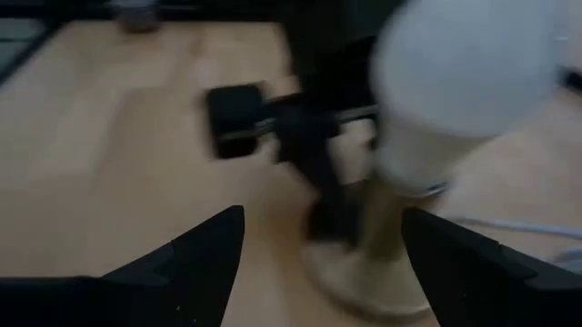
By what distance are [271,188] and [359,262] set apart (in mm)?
87

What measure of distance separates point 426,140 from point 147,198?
19.5cm

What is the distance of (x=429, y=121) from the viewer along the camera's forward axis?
9.5cm

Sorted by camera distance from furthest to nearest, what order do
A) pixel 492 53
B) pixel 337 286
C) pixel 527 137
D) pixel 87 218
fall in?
pixel 527 137 > pixel 87 218 > pixel 337 286 > pixel 492 53

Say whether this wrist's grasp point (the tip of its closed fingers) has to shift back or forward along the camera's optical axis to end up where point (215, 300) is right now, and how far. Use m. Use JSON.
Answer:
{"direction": "back", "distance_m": 0.029}

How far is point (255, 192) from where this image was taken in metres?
0.232

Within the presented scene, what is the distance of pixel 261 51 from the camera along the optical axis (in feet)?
1.407

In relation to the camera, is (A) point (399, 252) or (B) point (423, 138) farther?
(A) point (399, 252)

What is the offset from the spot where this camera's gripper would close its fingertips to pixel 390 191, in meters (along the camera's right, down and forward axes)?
(0.036, -0.006, 0.031)

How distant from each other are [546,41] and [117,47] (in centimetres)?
46.7

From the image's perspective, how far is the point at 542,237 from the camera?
0.723 ft

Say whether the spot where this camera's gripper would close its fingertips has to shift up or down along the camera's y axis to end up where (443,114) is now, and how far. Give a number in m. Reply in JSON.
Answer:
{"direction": "up", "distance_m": 0.034}

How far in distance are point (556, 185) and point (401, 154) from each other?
24.6 cm

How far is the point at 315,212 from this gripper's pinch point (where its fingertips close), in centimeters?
9.6

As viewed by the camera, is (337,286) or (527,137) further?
(527,137)

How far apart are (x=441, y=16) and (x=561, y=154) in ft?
1.035

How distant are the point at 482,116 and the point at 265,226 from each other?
15.3 cm

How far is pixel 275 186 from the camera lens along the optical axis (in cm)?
23.7

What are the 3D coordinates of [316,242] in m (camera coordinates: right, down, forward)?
(0.016, 0.053, 0.201)

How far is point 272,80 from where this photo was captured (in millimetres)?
368

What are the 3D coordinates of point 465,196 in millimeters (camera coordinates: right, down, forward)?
(144, 26, 246)

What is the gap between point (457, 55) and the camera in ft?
0.285

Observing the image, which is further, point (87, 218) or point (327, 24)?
point (87, 218)

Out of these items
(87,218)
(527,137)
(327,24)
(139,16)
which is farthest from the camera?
(139,16)

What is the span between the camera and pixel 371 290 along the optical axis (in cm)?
17.8

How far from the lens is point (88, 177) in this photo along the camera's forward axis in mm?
228

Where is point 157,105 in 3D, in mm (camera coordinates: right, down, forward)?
(-140, -62, 308)
